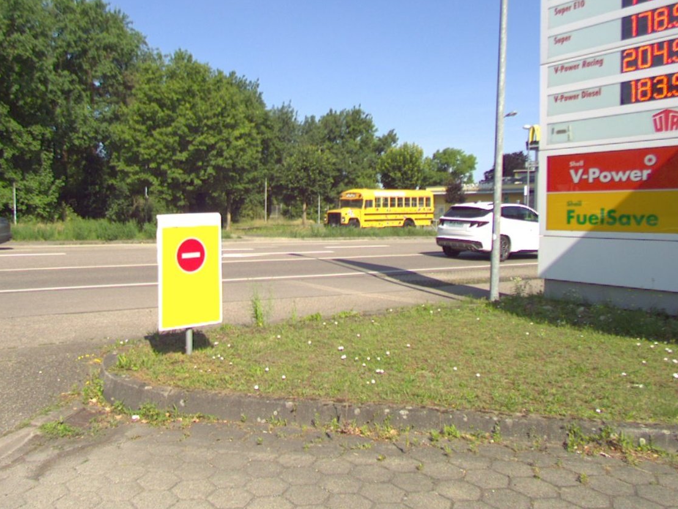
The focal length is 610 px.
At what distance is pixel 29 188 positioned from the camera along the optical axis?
32.3m

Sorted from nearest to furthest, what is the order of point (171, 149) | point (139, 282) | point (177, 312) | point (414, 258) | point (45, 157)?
point (177, 312)
point (139, 282)
point (414, 258)
point (171, 149)
point (45, 157)

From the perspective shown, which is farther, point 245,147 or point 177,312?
point 245,147

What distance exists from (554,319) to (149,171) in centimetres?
2513

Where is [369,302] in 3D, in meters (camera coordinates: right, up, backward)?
(0.43, -0.73, -9.86)

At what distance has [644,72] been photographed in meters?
8.26

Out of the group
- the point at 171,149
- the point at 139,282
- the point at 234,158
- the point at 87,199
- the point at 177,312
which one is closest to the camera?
the point at 177,312

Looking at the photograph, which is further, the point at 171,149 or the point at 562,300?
the point at 171,149

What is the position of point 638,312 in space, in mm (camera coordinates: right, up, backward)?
(3784, -700, -8715)

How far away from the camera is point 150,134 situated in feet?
109

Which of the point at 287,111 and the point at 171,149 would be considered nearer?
the point at 171,149

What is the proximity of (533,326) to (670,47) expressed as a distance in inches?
144

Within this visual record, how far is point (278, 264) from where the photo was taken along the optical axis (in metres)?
15.2

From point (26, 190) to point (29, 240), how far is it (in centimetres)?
1619

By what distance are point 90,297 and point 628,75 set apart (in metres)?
7.98

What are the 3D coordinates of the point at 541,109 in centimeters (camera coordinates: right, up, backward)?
(286, 203, -932)

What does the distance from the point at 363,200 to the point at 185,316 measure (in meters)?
32.7

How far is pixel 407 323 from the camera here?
7.50 metres

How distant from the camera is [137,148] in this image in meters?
30.1

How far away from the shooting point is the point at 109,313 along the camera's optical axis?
7852mm

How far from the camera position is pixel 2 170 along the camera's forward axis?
114ft

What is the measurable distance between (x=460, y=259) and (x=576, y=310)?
32.6ft

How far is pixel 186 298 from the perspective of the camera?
9249 millimetres
